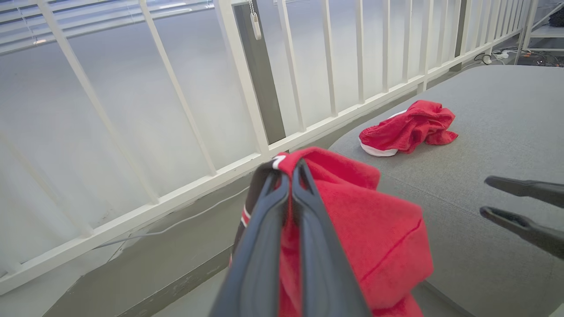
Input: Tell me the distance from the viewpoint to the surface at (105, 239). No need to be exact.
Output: Around 61 cm.
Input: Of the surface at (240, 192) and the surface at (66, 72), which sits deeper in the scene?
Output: The surface at (240, 192).
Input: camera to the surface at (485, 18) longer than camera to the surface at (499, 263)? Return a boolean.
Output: True
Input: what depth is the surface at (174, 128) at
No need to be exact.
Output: Around 87 cm.
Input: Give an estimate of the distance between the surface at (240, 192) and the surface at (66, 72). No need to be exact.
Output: Around 72 cm.
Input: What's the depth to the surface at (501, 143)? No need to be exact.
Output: Around 46 cm.
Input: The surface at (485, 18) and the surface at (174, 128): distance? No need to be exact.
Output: Around 220 cm.
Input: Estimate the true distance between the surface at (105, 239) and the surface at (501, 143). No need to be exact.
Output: Around 106 cm.
